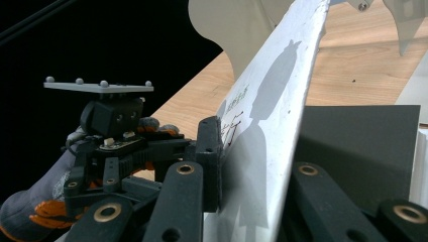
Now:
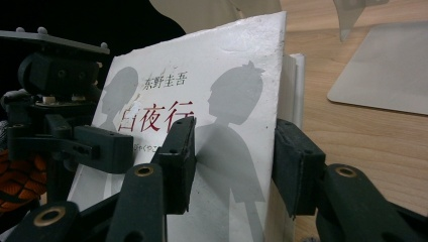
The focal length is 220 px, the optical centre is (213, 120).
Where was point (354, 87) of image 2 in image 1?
[423, 104]
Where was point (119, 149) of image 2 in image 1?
moved
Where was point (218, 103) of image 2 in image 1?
moved
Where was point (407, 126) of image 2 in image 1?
out of view
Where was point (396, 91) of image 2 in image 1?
out of view
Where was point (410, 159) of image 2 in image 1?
out of view
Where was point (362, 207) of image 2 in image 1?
on the gripper
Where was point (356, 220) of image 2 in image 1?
on the gripper
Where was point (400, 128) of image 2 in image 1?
out of view
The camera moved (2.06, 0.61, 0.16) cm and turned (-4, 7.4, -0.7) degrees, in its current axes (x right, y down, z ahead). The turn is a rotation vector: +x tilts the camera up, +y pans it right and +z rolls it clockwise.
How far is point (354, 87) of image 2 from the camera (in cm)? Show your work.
Same point in image 1: (423, 104)
Lens distortion: small
With the camera's turn undone = (423, 104) rotated by (4, -7.4, 0.7) degrees = (376, 93)
Parallax in x = 376 - 354 = 22 px
Pixels from centre = 376 - 213 = 163 px
Depth = (focal length × move right - pixels from centre × move ahead) / parallax = (220 × 2.06 - 163 × 0.16) / 22 = (453.2 - 26.08) / 22 = 427.12 / 22 = 19.4 cm
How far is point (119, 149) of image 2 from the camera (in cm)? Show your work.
Same point in image 1: it moved, so can't triangulate
Estimated depth ≈ 10.9 cm
